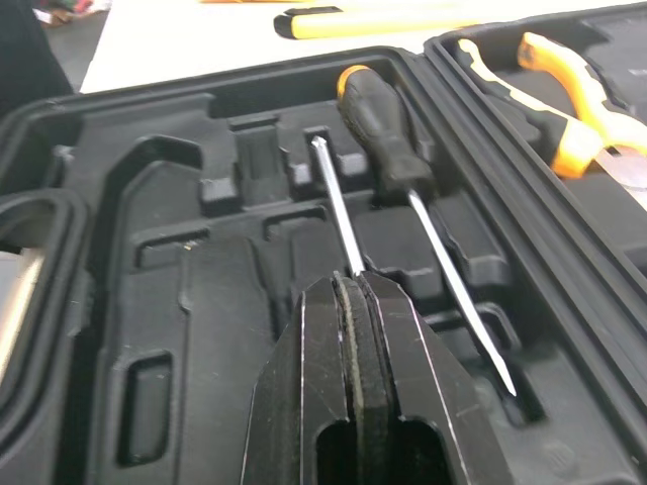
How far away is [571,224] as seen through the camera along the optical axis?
11.7 centimetres

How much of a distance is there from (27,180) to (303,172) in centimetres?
11.8

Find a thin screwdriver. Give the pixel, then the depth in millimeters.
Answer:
(338, 218), 137 millimeters

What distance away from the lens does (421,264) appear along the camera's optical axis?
12.3 centimetres

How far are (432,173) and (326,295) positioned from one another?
0.081m

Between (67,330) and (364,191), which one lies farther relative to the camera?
(364,191)

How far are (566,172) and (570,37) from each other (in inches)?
3.99

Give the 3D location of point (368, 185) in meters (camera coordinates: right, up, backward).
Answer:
(0.017, 0.023, -0.157)

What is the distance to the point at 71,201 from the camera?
0.478ft

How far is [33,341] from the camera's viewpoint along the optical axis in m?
0.109

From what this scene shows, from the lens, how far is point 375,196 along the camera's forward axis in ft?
0.509

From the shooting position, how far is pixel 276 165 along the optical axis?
171 mm

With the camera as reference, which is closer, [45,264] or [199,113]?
[45,264]

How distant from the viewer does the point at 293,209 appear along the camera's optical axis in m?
0.154

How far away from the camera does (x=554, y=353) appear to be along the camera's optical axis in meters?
0.099

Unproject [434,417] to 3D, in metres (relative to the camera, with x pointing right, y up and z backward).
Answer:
(0.016, -0.025, -0.057)

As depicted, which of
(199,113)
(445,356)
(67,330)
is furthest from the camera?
(199,113)

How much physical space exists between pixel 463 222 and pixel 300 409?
0.093 metres
